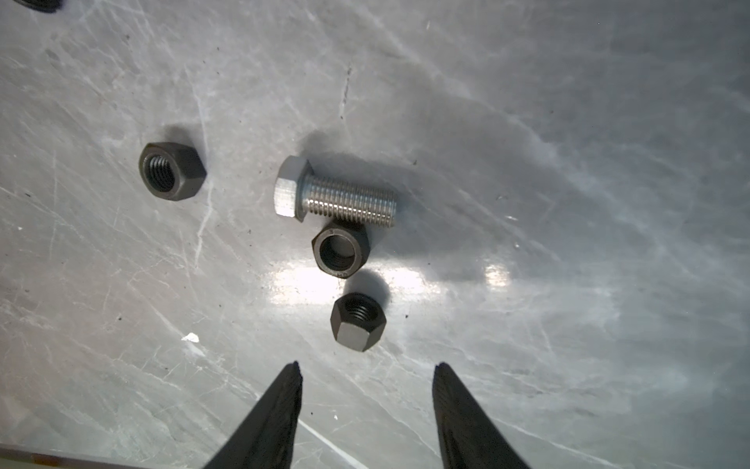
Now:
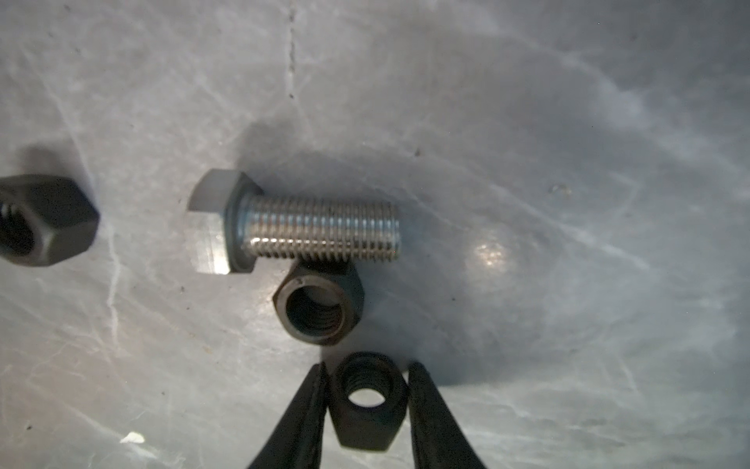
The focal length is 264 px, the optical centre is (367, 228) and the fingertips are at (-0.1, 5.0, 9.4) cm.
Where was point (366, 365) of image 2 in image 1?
[362, 301]
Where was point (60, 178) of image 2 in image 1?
[188, 147]
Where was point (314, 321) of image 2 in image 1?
[334, 261]
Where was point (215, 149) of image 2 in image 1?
[289, 143]
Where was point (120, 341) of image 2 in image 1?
[199, 262]
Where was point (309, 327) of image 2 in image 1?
[331, 264]
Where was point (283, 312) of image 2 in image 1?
[318, 250]
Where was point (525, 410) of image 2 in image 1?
[472, 355]
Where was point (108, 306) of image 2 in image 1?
[197, 236]
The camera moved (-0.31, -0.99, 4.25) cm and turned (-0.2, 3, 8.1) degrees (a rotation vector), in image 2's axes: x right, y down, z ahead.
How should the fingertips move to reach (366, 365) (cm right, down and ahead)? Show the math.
In image 1: (362, 301)
Lens distortion: small
Without the rotation = (362, 301) rotated by (0.2, -3, -8.1) degrees = (358, 301)
Parallax in y = 301 - 365 = -64 px
Pixels from centre = 301 - 228 = 73 px
Depth = (focal length × move down - pixels from centre × move ahead) / parallax = (264 × (-0.99) - 73 × 4.25) / (-64) = (-261.36 - 310.25) / (-64) = -571.61 / (-64) = 8.9 cm
Right of the camera ≈ 0.0 cm
Down from the camera ≈ 4.3 cm
From the fingertips = (right, down, depth) - fingertips = (0.0, 4.3, 8.9) - (-0.1, 5.0, 9.4) = (0.1, -0.7, -0.5) cm
Between the fingers? yes
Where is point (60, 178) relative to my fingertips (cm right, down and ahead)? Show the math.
In image 1: (188, 147)
Lens distortion: small
Without the rotation = (188, 147) rotated by (0.2, -3, -8.1) degrees = (157, 171)
Parallax in x = 157 - 60 = 97 px
Pixels from centre = 157 - 367 = -210 px
Depth = (focal length × move right - pixels from centre × move ahead) / parallax = (264 × (-0.31) - (-210) × 4.25) / 97 = (-81.84 - (-892.5)) / 97 = 810.66 / 97 = 8.4 cm
Right of the camera = (x - centre x) × depth / focal length = (60 - 367) × 8.4 / 264 = -9.8 cm
Down from the camera = (y - centre y) × depth / focal length = (178 - 228) × 8.4 / 264 = -1.6 cm
From the fingertips = (right, down, depth) - fingertips = (-9.8, -1.6, 8.4) - (-0.1, 5.0, 9.4) = (-9.7, -6.6, -1.0) cm
Between the fingers? no
